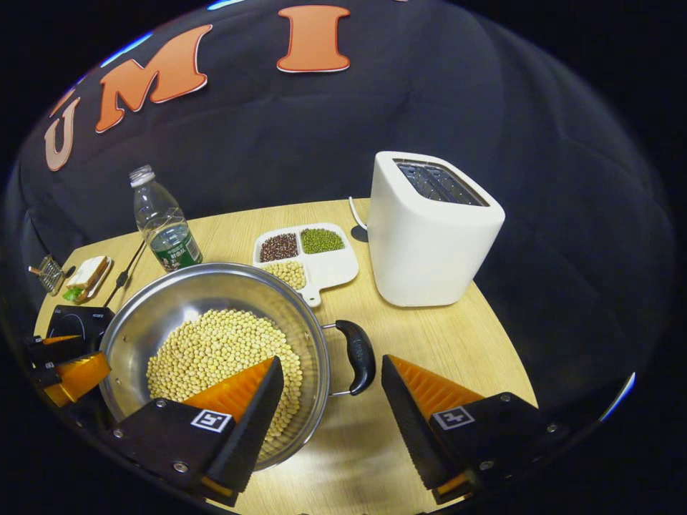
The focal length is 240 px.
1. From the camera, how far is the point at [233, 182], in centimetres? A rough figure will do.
50 centimetres or so.
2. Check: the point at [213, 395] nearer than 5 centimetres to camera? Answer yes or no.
no
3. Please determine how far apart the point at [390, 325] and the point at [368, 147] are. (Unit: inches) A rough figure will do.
Straight line: 19 inches.
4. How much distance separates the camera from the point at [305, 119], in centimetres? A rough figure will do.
Depth: 43 centimetres.
